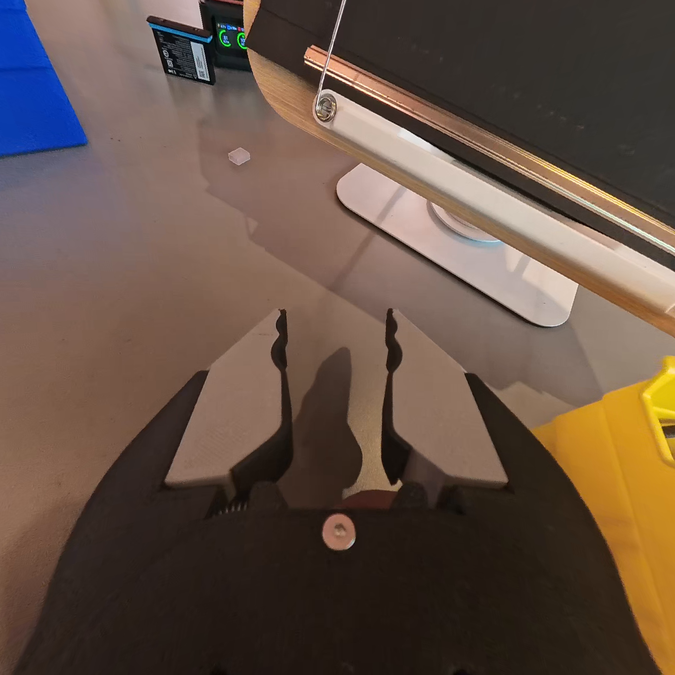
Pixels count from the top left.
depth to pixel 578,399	0.199 m.
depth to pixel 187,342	0.171 m.
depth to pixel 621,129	0.120 m.
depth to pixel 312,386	0.172 m.
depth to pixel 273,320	0.119 m.
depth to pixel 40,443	0.136 m.
